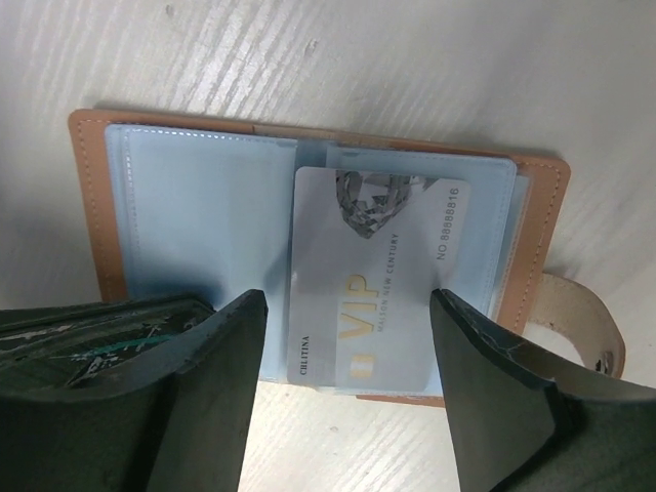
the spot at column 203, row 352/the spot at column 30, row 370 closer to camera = spot at column 203, row 352
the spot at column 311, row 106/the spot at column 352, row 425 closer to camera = spot at column 311, row 106
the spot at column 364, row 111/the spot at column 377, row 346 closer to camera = spot at column 364, row 111
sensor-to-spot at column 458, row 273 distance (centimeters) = 14.5
